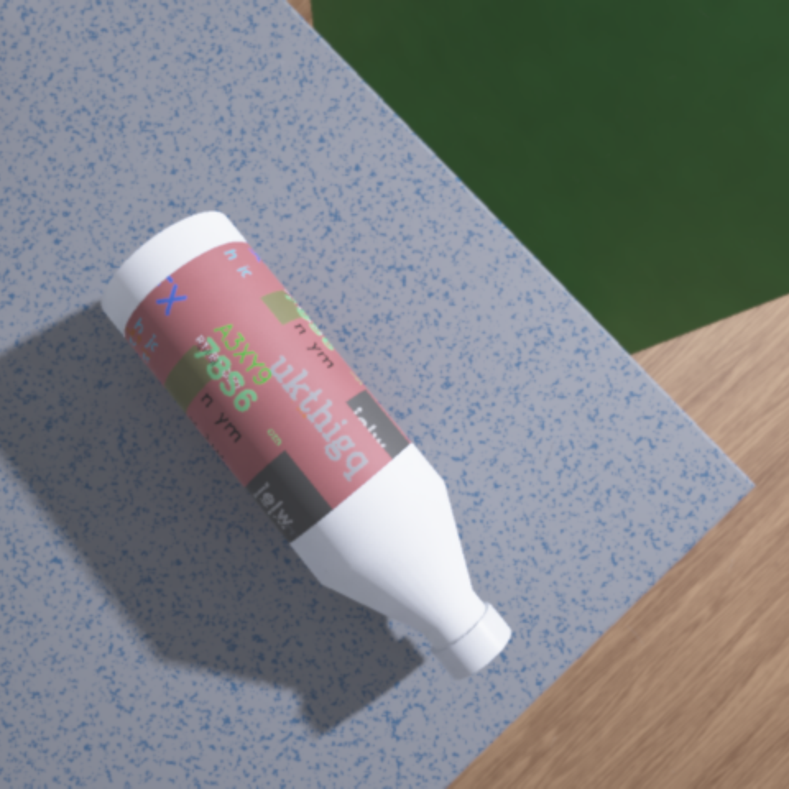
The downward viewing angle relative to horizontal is 84 degrees.
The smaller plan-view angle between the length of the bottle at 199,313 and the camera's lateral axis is 51 degrees.
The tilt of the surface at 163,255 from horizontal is 4 degrees.
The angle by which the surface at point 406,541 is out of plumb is 63 degrees.
